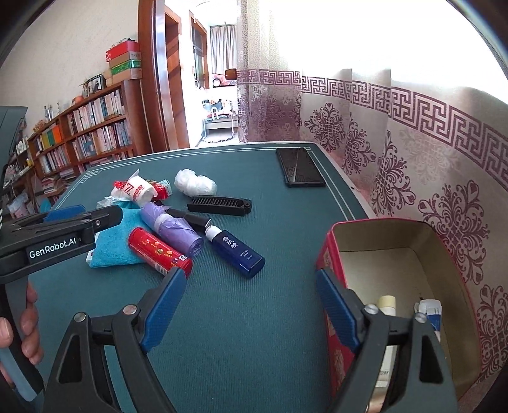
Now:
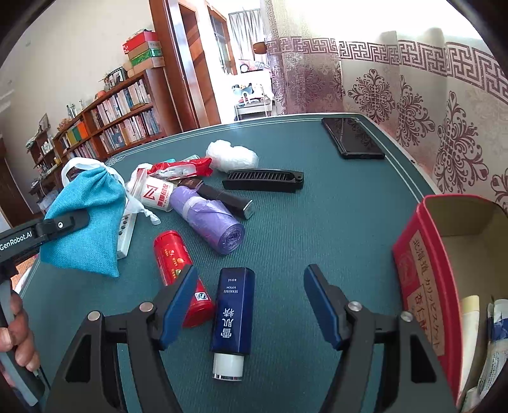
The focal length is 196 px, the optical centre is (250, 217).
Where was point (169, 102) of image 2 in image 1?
[142, 116]
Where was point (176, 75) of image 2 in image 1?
[151, 89]
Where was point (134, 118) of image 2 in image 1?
[107, 127]
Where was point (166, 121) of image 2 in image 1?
[137, 133]
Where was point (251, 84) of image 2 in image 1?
[221, 100]
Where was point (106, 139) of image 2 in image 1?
[78, 147]
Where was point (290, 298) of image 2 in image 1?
[236, 293]
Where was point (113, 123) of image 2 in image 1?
[87, 131]
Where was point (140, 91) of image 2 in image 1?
[115, 101]
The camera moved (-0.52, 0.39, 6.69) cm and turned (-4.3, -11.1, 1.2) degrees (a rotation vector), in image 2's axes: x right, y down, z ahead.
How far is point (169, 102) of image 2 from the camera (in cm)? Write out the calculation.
Same point in image 1: (142, 116)
Lens distortion: too large to triangulate
Estimated depth ≈ 120.7 cm
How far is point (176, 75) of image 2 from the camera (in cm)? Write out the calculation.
Same point in image 1: (151, 89)
Lens distortion: too large to triangulate
Estimated depth ≈ 108.5 cm
